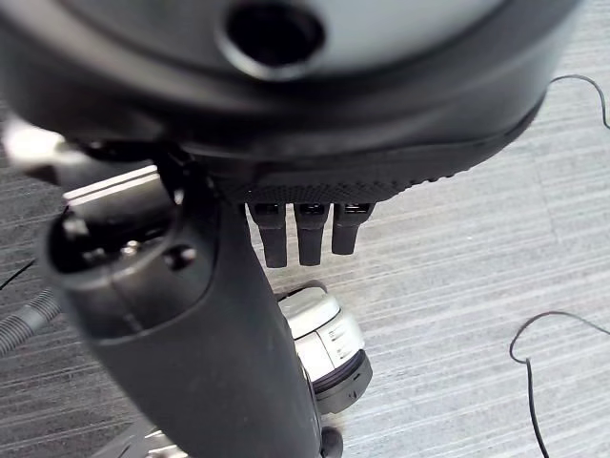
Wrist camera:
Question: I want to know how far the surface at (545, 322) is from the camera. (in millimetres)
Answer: It's 577 mm away.

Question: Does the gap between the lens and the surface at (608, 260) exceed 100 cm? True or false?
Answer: False

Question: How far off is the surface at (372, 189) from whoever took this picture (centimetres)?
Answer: About 8.9 cm.

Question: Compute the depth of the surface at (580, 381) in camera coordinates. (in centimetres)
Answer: 56.6 cm from the camera.

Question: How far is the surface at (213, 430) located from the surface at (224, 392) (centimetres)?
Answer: Close to 1.3 cm.

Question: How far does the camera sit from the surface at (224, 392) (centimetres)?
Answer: Its depth is about 7.3 cm.

